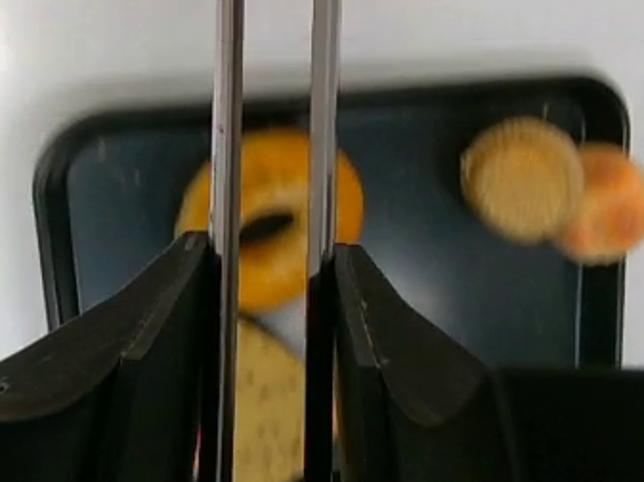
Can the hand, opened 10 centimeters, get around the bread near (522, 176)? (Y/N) Y
